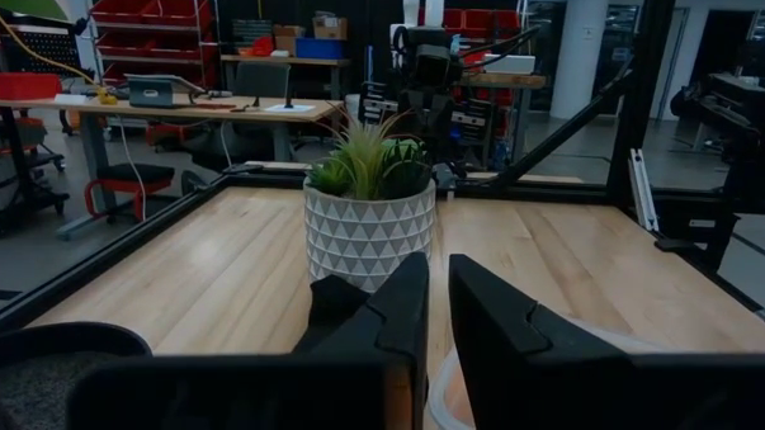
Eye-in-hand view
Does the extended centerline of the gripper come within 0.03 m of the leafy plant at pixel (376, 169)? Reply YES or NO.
NO
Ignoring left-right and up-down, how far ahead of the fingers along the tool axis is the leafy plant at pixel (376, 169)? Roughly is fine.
0.27 m ahead.
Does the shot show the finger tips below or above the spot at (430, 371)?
In the shot, the finger tips are above the spot at (430, 371).
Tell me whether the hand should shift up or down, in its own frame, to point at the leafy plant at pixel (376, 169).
Move down.
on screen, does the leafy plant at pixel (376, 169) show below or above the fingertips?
In the photo, the leafy plant at pixel (376, 169) is above the fingertips.
